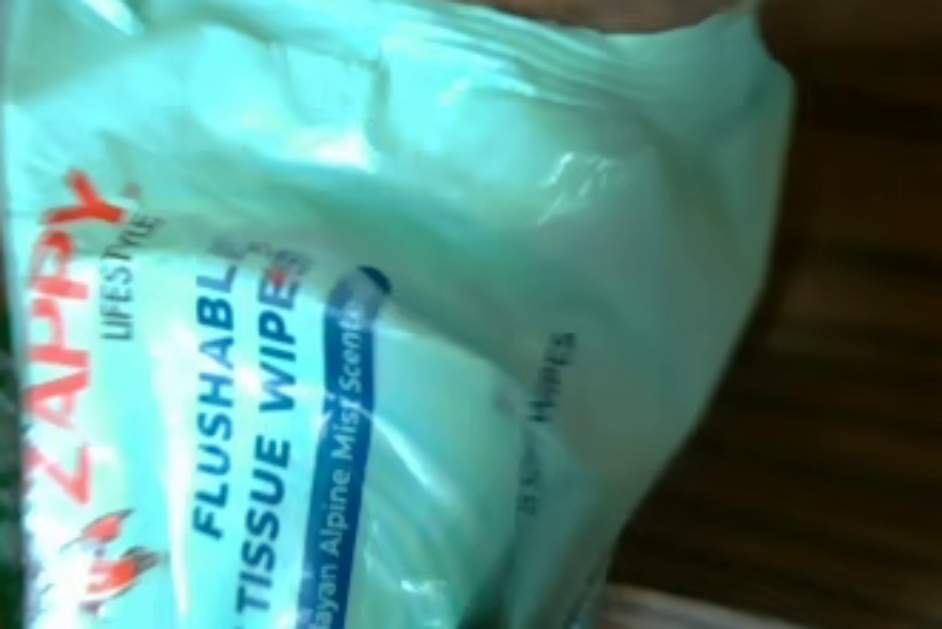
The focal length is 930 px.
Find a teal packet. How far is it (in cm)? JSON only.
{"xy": [385, 206], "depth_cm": 8.2}
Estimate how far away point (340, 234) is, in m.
0.08
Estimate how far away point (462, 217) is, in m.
0.08
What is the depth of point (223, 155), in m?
0.09
